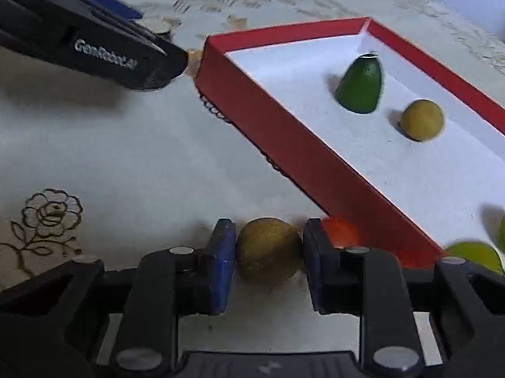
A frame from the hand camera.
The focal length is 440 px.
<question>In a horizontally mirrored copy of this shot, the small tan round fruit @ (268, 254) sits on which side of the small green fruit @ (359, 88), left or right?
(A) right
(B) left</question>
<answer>(A) right</answer>
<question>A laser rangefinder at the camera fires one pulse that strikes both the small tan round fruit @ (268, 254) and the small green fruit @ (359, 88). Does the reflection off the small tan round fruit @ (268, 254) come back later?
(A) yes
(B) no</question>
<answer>(B) no</answer>
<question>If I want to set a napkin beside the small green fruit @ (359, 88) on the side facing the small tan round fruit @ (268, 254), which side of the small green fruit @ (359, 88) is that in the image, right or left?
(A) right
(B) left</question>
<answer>(B) left</answer>
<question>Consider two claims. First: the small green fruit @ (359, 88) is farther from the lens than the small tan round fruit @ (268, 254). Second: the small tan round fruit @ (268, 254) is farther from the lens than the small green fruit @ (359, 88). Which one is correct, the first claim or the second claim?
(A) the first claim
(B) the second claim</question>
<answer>(A) the first claim</answer>
